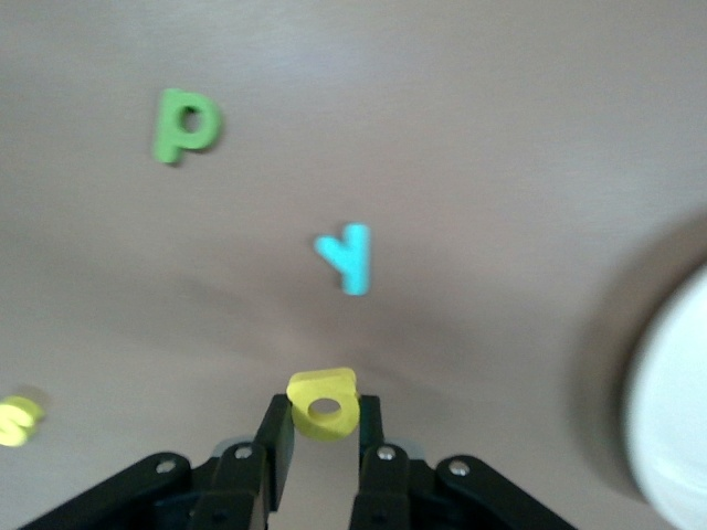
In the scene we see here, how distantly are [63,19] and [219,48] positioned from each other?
2.59 inches

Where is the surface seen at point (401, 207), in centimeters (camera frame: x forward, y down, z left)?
(21.0, -2.9, -2.2)

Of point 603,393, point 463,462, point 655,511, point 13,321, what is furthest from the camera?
point 655,511

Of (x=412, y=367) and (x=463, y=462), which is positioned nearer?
(x=463, y=462)

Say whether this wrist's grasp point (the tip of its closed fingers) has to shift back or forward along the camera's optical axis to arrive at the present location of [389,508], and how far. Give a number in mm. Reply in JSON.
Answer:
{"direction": "back", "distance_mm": 74}

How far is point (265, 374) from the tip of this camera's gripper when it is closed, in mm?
74

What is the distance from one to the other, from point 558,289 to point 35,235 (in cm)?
26.3

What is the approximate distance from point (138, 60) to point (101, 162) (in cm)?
4.9

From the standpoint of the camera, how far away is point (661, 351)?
222 millimetres

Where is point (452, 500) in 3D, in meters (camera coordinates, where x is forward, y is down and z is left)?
(0.103, 0.057, -0.023)

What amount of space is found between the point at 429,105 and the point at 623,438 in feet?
0.723

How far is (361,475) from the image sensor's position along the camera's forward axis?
110mm

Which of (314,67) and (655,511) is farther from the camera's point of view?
(655,511)

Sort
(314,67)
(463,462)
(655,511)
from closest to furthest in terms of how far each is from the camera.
1. (463,462)
2. (314,67)
3. (655,511)

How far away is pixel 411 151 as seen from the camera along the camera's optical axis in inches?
8.02

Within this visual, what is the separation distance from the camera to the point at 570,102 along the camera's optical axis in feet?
0.664

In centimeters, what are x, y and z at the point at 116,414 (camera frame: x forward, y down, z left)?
(22.8, 8.0, 12.9)

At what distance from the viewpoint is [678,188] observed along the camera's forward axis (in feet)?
0.705

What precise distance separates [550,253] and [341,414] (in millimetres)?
138

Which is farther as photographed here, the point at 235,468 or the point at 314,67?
the point at 314,67

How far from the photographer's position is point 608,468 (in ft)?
0.830

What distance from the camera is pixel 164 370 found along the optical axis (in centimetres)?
22.3

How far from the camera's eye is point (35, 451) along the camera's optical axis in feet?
0.757

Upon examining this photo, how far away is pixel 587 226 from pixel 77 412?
0.934ft

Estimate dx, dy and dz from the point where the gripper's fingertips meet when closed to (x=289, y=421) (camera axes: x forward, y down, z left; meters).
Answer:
(-0.011, -0.004, 0.013)

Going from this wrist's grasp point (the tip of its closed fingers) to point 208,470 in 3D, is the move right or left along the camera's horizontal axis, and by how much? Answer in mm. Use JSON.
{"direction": "left", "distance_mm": 31}

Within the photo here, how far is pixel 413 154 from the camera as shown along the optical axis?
20.4 centimetres
